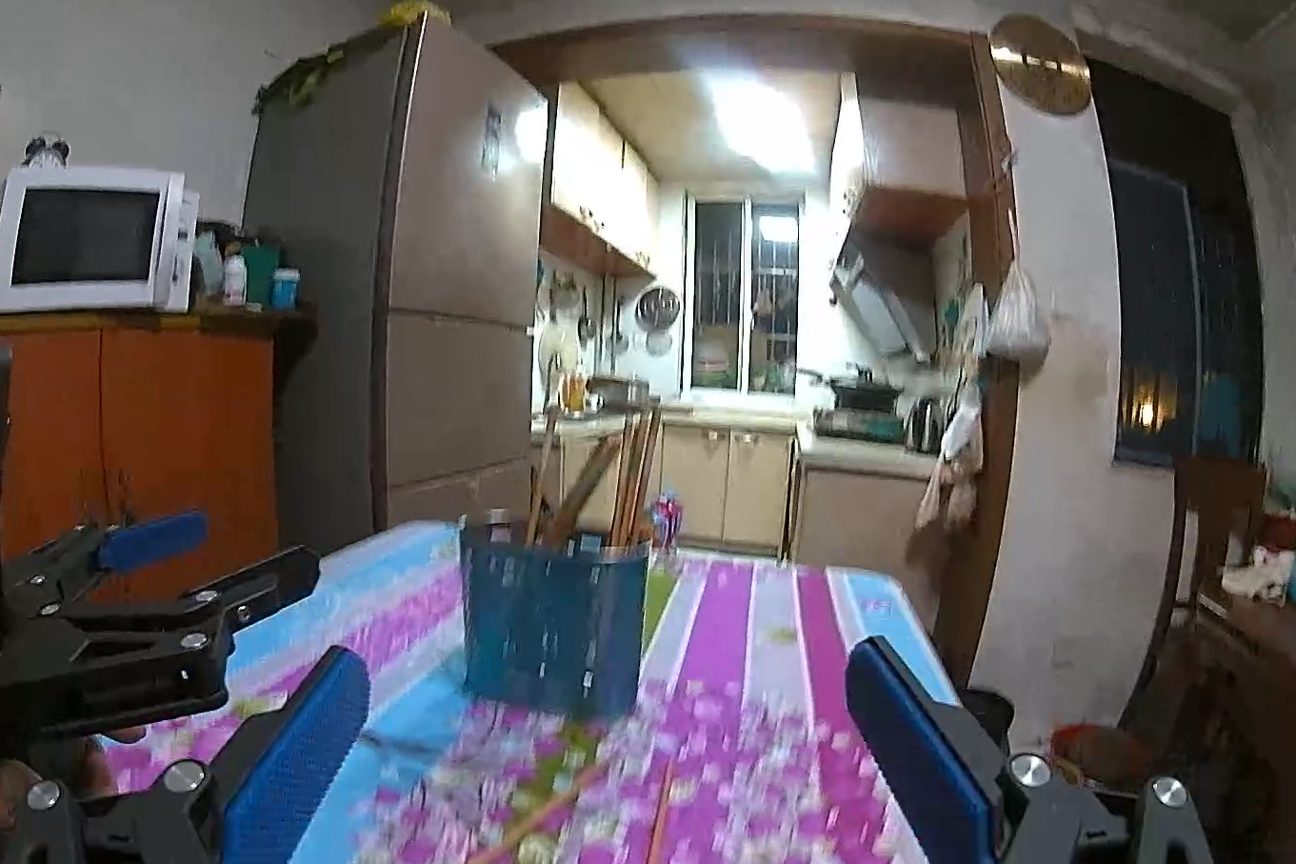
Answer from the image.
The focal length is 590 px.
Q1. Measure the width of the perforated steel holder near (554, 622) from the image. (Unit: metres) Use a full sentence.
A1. The true width of the perforated steel holder near (554, 622) is 0.137 metres.

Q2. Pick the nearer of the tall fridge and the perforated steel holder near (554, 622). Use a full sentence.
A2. For the tall fridge versus the perforated steel holder near (554, 622), closer to the camera is the perforated steel holder.

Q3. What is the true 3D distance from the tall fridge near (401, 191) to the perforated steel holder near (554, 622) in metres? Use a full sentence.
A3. Between the tall fridge near (401, 191) and the perforated steel holder near (554, 622), the distance is 0.946 metres.

